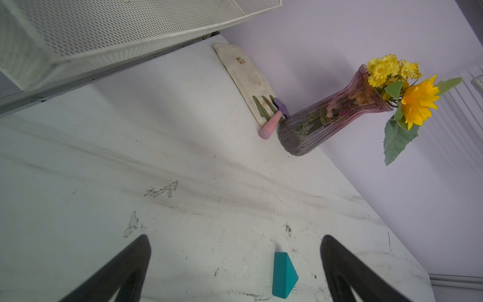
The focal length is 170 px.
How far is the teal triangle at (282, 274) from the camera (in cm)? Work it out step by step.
Physical span ≈ 3.9 cm
Edge pixels: (273, 274), (297, 276)
Span in the image = √((297 - 273)² + (276 - 274)²) = 24 px
Depth = focal length · physical span / span in the image = 170 · 3.9 / 24 = 27.6 cm
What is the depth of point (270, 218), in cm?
33.3
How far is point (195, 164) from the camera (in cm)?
28.9
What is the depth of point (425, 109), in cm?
27.0
